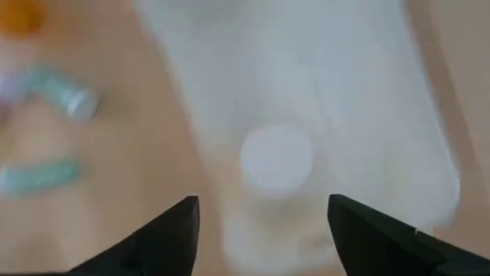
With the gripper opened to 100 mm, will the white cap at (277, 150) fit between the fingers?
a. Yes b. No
a. Yes
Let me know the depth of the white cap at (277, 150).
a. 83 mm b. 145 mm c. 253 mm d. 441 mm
c. 253 mm
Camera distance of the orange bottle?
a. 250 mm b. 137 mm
a. 250 mm
